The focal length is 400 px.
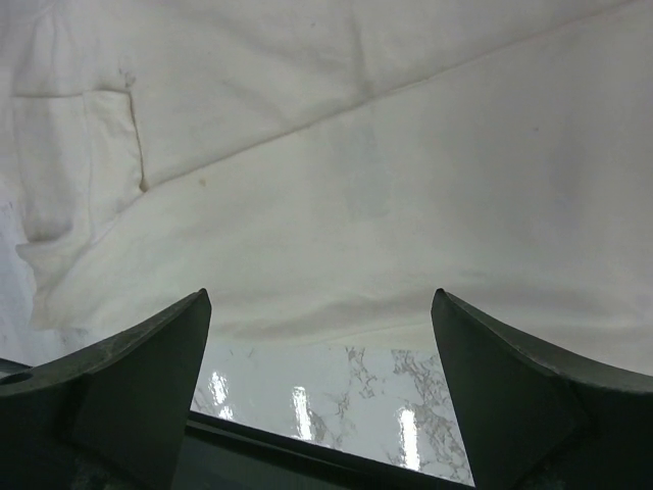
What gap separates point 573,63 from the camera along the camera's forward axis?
18.6 cm

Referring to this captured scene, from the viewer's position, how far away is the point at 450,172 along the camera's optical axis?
0.742 feet

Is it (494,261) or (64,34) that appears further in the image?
(64,34)

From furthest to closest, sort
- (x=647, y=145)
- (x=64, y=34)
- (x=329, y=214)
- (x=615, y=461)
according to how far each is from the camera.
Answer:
1. (x=64, y=34)
2. (x=329, y=214)
3. (x=647, y=145)
4. (x=615, y=461)

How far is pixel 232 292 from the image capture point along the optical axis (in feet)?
1.106

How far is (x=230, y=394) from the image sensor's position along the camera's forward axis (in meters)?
0.376

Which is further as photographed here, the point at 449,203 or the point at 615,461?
the point at 449,203

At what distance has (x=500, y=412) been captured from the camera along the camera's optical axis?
0.306 feet

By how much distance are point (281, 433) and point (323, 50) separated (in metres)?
0.311

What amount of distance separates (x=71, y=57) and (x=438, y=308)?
39.5 cm

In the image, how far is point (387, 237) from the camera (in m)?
0.255

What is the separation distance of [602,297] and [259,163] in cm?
22.6

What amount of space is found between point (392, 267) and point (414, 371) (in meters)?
0.075

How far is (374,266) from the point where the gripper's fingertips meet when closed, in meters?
0.121

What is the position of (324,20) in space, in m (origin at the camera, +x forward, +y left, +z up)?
(0.238, 0.000, 0.135)

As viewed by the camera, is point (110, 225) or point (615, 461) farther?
point (110, 225)

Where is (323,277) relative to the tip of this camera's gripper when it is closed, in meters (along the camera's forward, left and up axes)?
(0.138, -0.001, -0.002)

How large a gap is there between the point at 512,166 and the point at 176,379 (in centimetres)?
19.0

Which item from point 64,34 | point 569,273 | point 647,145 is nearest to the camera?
point 647,145

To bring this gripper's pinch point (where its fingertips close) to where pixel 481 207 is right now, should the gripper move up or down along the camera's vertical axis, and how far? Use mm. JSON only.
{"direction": "up", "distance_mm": 42}

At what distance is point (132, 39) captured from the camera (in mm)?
317

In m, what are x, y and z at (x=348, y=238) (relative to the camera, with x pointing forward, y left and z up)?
(0.269, -0.016, 0.005)

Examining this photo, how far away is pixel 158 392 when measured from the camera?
104mm

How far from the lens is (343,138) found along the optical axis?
0.827 feet

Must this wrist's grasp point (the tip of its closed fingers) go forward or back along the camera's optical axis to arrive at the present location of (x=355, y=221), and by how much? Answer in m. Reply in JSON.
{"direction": "forward", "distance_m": 0.114}

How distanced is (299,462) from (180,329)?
29.0 cm

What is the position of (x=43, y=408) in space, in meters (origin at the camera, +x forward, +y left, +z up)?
(0.062, 0.044, -0.026)
